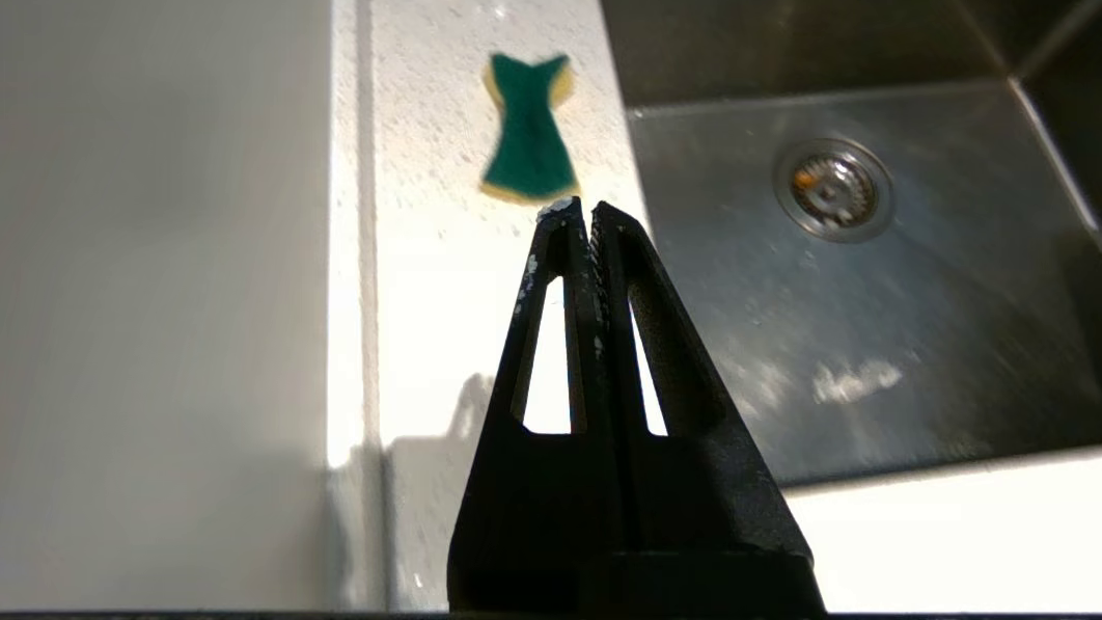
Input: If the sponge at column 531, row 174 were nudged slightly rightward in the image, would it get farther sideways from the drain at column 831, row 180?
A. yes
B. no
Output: B.
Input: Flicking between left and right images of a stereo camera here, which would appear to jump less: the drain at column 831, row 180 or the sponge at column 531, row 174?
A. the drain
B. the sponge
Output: A.
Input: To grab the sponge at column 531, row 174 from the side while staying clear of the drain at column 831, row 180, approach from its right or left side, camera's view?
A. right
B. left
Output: B.
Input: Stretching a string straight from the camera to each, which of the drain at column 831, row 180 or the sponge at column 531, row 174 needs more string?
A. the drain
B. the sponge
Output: A.
